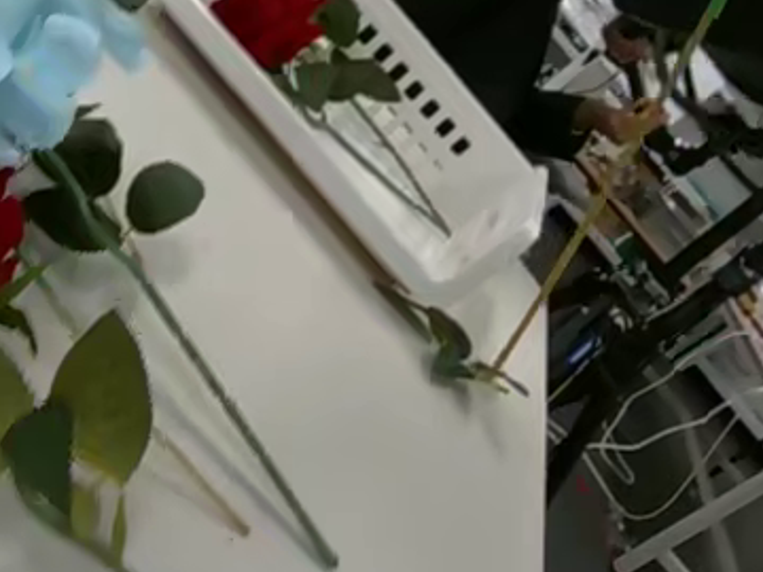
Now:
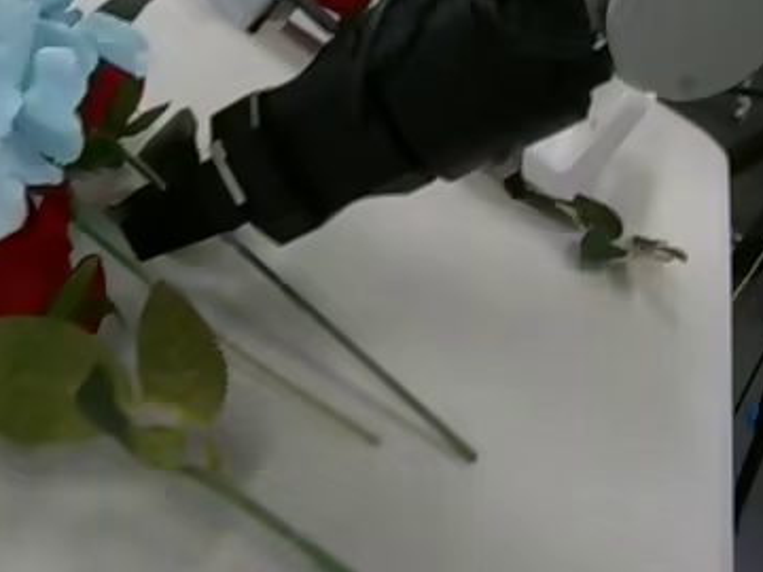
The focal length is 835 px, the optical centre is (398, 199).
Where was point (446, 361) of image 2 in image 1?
[314, 453]
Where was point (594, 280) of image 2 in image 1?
[442, 398]
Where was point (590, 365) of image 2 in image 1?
[435, 484]
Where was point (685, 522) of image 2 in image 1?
out of view
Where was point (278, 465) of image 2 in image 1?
[149, 542]
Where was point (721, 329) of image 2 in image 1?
[538, 469]
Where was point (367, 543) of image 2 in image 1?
out of view
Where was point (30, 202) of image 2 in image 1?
out of view
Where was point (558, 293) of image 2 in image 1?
[413, 402]
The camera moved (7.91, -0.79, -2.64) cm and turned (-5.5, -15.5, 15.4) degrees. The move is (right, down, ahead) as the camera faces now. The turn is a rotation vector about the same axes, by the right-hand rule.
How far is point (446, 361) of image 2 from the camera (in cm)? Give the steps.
Match in image 1: (314, 453)
Lens distortion: small
Without the rotation = (314, 453) rotated by (5.5, 15.5, -15.4) degrees = (598, 355)
Disparity in x = 598 - 446 = 152 px
Pixels from centre = 598 - 398 = 200 px
Depth = (focal length * move right - pixels from centre * move ahead) / disparity = (835 * 7.91 - 200 * (-2.64)) / 152 = (6604.85 - (-528)) / 152 = 7132.85 / 152 = 46.9 cm
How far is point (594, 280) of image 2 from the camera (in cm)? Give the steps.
Match in image 1: (442, 398)
Lens distortion: small
Without the rotation = (442, 398) rotated by (5.5, 15.5, -15.4) degrees = (716, 274)
Disparity in x = 716 - 594 = 122 px
Pixels from centre = 716 - 398 = 318 px
Depth = (focal length * move right - pixels from centre * move ahead) / disparity = (835 * 7.91 - 318 * (-2.64)) / 122 = (6604.85 - (-839.52)) / 122 = 7444.37 / 122 = 61.0 cm
